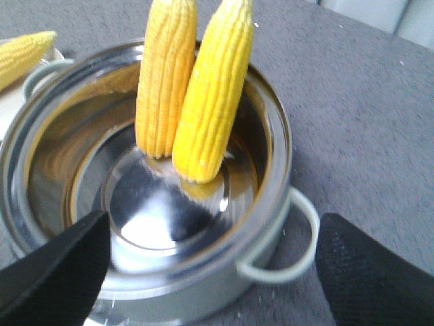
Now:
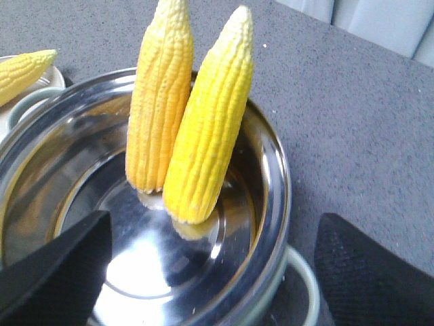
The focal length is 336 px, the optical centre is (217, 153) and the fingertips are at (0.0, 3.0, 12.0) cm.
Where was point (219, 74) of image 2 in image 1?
[223, 37]
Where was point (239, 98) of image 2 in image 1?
[242, 60]
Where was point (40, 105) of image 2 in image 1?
[53, 76]
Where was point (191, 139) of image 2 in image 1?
[199, 100]
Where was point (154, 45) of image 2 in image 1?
[163, 12]
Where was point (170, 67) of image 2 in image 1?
[177, 33]
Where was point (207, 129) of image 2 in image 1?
[213, 89]
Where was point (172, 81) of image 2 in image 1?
[179, 46]
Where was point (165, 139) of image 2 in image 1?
[173, 103]
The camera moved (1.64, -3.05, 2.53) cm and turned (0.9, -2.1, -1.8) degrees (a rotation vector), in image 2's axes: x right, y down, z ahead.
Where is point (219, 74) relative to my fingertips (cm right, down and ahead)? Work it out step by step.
Match in image 1: (223, 37)
Lens distortion: small
Corrected for the turn = (223, 37) rotated by (-0.9, 2.1, 1.8) degrees = (239, 43)
Shift in y = 43 − 74 = -31 px
Pixels from centre = 43 − 153 = -110 px
Depth = (focal length × move down − pixels from centre × move ahead) ÷ shift = (336 × (-3.05) − (-110) × 2.53) ÷ (-31) = (-1024.8 − (-278.3)) ÷ (-31) = -746.5 ÷ (-31) = 24.1 cm
Right of the camera = (x − centre x) × depth ÷ focal length = (219 − 217) × 24.1 ÷ 336 = 0.1 cm
Down from the camera = (y − centre y) × depth ÷ focal length = (74 − 153) × 24.1 ÷ 336 = -5.7 cm
Offset = (right, down, depth) − fingertips = (0.1, -5.7, 24.1) − (0.0, 3.0, 12.0) = (0.1, -8.7, 12.1) cm
Between the fingers? no
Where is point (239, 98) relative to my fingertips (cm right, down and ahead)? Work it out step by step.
Match in image 1: (242, 60)
Lens distortion: small
Corrected for the turn = (242, 60) rotated by (-0.9, 2.1, 1.8) degrees = (257, 66)
Shift in y = 66 − 98 = -32 px
Pixels from centre = 66 − 153 = -87 px
Depth = (focal length × move down − pixels from centre × move ahead) ÷ shift = (336 × (-3.05) − (-87) × 2.53) ÷ (-32) = (-1024.8 − (-220.11)) ÷ (-32) = -804.69 ÷ (-32) = 25.1 cm
Right of the camera = (x − centre x) × depth ÷ focal length = (239 − 217) × 25.1 ÷ 336 = 1.6 cm
Down from the camera = (y − centre y) × depth ÷ focal length = (98 − 153) × 25.1 ÷ 336 = -4.1 cm
Offset = (right, down, depth) − fingertips = (1.6, -4.1, 25.1) − (0.0, 3.0, 12.0) = (1.6, -7.1, 13.1) cm
Between the fingers? no
